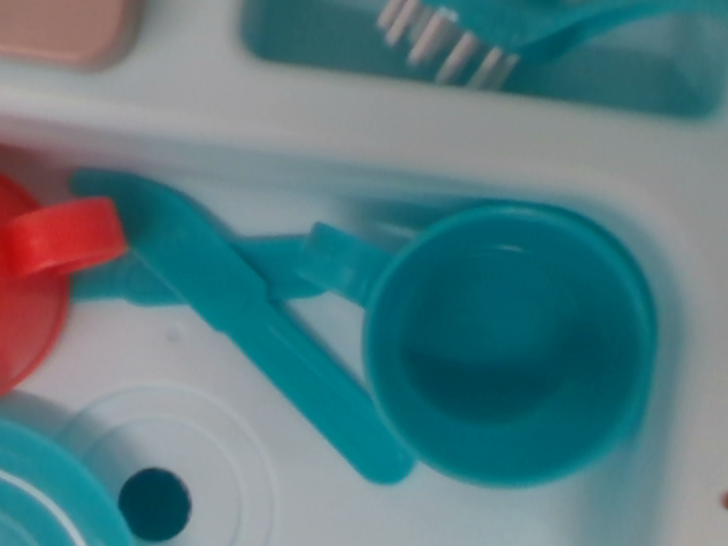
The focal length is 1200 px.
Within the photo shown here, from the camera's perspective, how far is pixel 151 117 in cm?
22.8

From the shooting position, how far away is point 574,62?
0.264 metres

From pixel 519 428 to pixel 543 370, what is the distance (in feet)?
0.054

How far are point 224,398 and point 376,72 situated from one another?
0.286 ft

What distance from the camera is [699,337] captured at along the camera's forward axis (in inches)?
9.13

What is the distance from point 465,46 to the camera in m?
0.243

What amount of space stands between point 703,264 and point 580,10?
0.053 meters

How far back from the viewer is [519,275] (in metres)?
0.285

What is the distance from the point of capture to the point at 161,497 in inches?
11.45

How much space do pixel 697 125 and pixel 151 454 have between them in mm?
146

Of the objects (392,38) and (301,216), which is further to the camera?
(301,216)

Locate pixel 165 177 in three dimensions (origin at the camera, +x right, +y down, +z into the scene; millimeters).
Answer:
(-47, -23, 280)

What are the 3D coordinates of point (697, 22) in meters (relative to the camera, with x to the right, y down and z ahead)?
(0.067, -0.051, 0.253)

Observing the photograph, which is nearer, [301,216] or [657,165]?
[657,165]

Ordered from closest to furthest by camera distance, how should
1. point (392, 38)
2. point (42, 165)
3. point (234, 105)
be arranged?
1. point (234, 105)
2. point (392, 38)
3. point (42, 165)

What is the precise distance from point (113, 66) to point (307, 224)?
76 millimetres

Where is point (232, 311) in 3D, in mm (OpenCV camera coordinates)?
(-31, 9, 283)

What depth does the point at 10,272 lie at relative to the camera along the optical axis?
0.253 meters

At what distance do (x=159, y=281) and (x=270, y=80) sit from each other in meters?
0.075

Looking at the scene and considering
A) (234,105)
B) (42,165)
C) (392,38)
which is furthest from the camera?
(42,165)

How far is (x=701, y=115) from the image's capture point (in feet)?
0.773

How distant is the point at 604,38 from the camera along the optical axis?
267 mm
